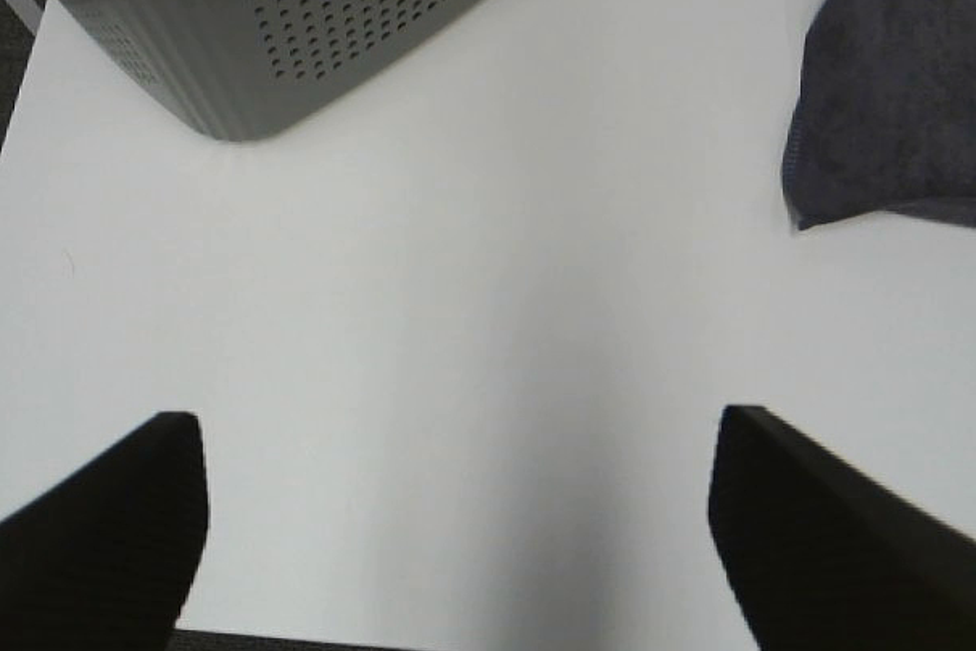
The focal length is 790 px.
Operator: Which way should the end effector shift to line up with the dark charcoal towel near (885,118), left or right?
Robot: Right, that's it.
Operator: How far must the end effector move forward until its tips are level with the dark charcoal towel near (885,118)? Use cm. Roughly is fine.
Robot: Roughly 34 centimetres.
